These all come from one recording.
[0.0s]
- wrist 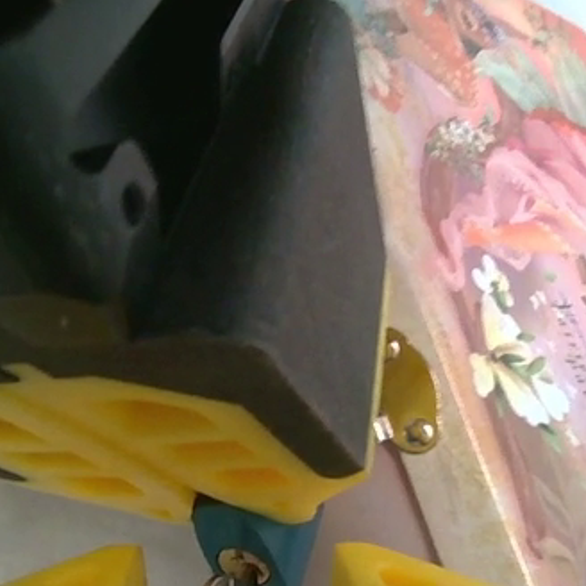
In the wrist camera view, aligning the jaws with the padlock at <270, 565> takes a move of 0.004 meters right and 0.001 meters up.
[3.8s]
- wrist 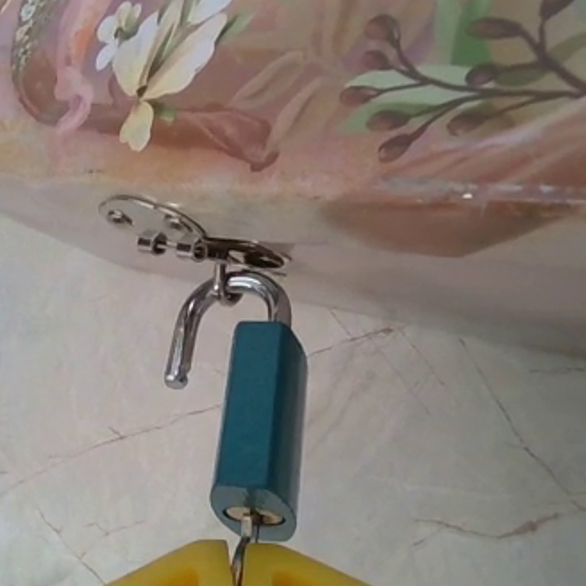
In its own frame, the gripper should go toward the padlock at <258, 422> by 0.002 meters right and 0.020 meters up.
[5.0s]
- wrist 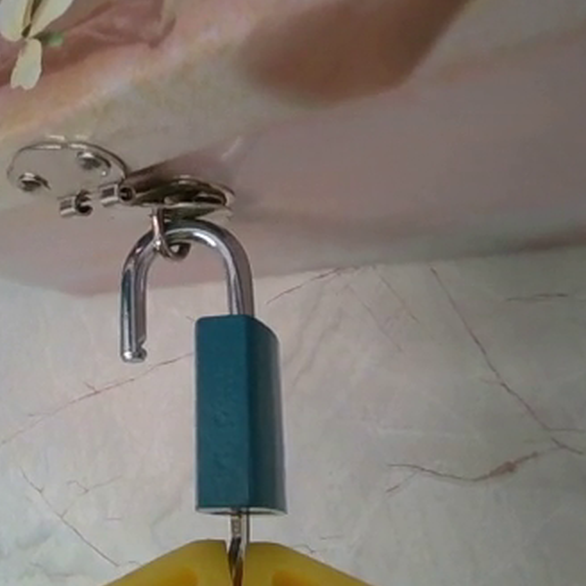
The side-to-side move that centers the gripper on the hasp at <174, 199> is 0.010 meters left.
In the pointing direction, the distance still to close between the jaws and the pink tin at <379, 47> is 0.005 meters.
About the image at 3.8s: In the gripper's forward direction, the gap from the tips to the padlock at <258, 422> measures 0.009 meters.
